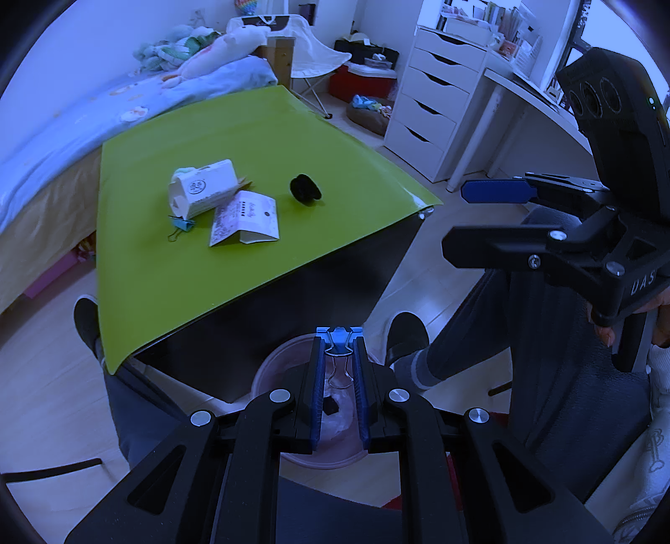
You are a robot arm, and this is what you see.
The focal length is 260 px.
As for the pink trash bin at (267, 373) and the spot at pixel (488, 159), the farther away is the spot at pixel (488, 159).
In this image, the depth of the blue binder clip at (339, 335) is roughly 130 mm.
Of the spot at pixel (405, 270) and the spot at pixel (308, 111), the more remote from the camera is the spot at pixel (405, 270).
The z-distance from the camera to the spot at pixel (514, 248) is 80 mm.
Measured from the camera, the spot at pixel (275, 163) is 334 mm away.
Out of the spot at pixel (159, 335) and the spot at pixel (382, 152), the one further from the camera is the spot at pixel (382, 152).
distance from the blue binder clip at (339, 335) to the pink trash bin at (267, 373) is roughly 286 mm
